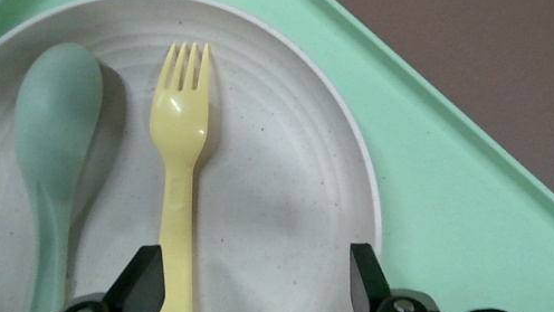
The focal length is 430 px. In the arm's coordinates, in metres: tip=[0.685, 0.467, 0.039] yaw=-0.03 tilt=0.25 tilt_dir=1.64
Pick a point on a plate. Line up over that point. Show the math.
Plate: at (286, 198)
Going straight down, the gripper lands at: (262, 246)
Gap right in the picture ≈ 0.010 m
Gap up in the picture ≈ 0.021 m
Picture right, in the arm's axes = (cos(yaw), sin(yaw)) = (cos(-0.03), sin(-0.03)) = (1.000, -0.030)
Picture up, in the arm's axes = (-sin(yaw), cos(yaw)) = (0.030, 1.000)
Move = gap right * picture right + gap up * picture up = 0.010 * (1.000, -0.030) + 0.021 * (0.030, 1.000) = (0.011, 0.021) m
Goal = tip + move = (0.685, 0.467) + (0.011, 0.021) = (0.696, 0.488) m
Distance to move = sqrt(0.011^2 + 0.021^2) = 0.024 m
Lined up already (within 0.02 m)? 0.024 >= 0.02, so no
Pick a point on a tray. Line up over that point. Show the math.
Tray: at (477, 235)
Going straight down, the gripper lands at: (262, 246)
Gap right in the picture ≈ 0.098 m
Gap up in the picture ≈ 0.003 m
Picture right, in the arm's axes = (cos(yaw), sin(yaw)) = (cos(-0.03), sin(-0.03)) = (1.000, -0.030)
Picture up, in the arm's axes = (-sin(yaw), cos(yaw)) = (0.030, 1.000)
Move = gap right * picture right + gap up * picture up = 0.098 * (1.000, -0.030) + 0.003 * (0.030, 1.000) = (0.098, 0.000) m
Goal = tip + move = (0.685, 0.467) + (0.098, 0.000) = (0.783, 0.467) m
Distance to move = sqrt(0.098^2 + 0.000^2) = 0.098 m
Lined up already (within 0.02 m)? 0.098 >= 0.02, so no
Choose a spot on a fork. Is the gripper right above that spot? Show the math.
Fork: at (179, 106)
Going straight down, the gripper lands at: (262, 246)
Gap right in the picture ≈ -0.034 m
Gap up in the picture ≈ 0.061 m
Picture right, in the arm's axes = (cos(yaw), sin(yaw)) = (cos(-0.03), sin(-0.03)) = (1.000, -0.030)
Picture up, in the arm's axes = (-sin(yaw), cos(yaw)) = (0.030, 1.000)
Move = gap right * picture right + gap up * picture up = -0.034 * (1.000, -0.030) + 0.061 * (0.030, 1.000) = (-0.032, 0.062) m
Goal = tip + move = (0.685, 0.467) + (-0.032, 0.062) = (0.653, 0.529) m
Distance to move = sqrt((-0.032)^2 + 0.062^2) = 0.070 m
Lined up (within 0.02 m)? 0.070 >= 0.02, so no
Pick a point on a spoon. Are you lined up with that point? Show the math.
Spoon: at (57, 106)
Going straight down, the gripper lands at: (262, 246)
Gap right in the picture ≈ -0.077 m
Gap up in the picture ≈ 0.060 m
Picture right, in the arm's axes = (cos(yaw), sin(yaw)) = (cos(-0.03), sin(-0.03)) = (1.000, -0.030)
Picture up, in the arm's axes = (-sin(yaw), cos(yaw)) = (0.030, 1.000)
Move = gap right * picture right + gap up * picture up = -0.077 * (1.000, -0.030) + 0.060 * (0.030, 1.000) = (-0.075, 0.062) m
Goal = tip + move = (0.685, 0.467) + (-0.075, 0.062) = (0.610, 0.529) m
Distance to move = sqrt((-0.075)^2 + 0.062^2) = 0.097 m
Lined up (within 0.02 m)? 0.097 >= 0.02, so no
